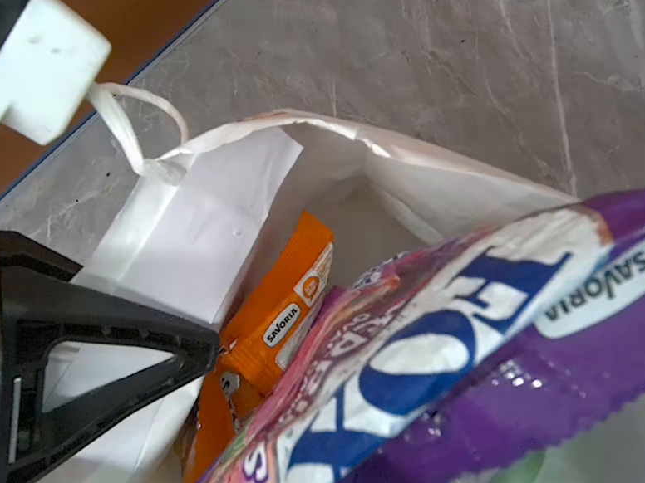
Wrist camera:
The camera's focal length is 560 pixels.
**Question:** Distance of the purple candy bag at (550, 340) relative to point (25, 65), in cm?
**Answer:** 12.3 centimeters

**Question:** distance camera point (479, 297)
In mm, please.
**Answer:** 93 millimeters

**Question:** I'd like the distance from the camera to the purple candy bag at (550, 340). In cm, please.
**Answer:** 9.1 centimeters

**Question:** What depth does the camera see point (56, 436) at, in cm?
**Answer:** 17.1 centimeters

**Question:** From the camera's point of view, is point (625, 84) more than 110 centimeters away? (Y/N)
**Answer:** N

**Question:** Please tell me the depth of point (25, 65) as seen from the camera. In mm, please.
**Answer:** 127 millimeters

